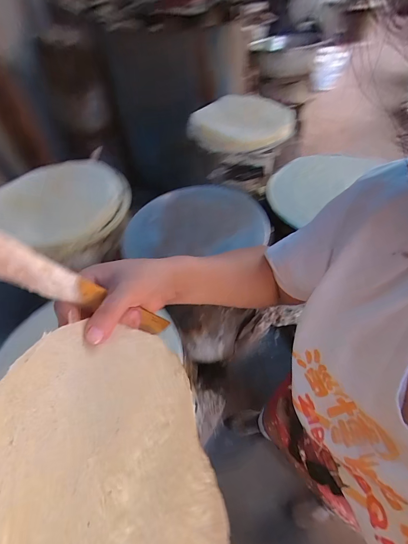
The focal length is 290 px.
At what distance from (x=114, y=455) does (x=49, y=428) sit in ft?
0.238

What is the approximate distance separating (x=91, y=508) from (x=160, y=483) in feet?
0.323

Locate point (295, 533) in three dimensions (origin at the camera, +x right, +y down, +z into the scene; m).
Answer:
(0.335, 0.962, 1.050)

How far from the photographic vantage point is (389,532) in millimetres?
239

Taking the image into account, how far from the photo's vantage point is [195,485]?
0.342 meters

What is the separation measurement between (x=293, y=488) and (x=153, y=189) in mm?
1875

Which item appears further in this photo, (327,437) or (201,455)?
(201,455)

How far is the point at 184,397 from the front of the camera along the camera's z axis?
36.2cm

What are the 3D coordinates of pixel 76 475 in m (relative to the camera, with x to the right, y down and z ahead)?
(-0.089, 0.141, 0.198)

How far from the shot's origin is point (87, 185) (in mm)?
1034

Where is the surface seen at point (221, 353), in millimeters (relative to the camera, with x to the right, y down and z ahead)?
(63, 285, 1003)

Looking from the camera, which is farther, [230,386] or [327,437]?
[230,386]

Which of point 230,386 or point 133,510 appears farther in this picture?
point 230,386

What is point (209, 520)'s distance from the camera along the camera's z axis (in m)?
0.337

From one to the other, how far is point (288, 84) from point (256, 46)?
18.34 inches

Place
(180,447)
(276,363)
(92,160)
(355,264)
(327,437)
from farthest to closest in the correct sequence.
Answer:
(276,363) → (92,160) → (180,447) → (327,437) → (355,264)

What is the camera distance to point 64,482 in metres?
0.189

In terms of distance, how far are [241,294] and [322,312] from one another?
11.8cm

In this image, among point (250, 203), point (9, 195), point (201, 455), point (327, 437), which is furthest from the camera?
point (9, 195)

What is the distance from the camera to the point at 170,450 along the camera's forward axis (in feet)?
1.043

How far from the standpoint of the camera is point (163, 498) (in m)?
0.287

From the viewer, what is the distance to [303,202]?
832mm

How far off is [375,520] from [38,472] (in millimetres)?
281
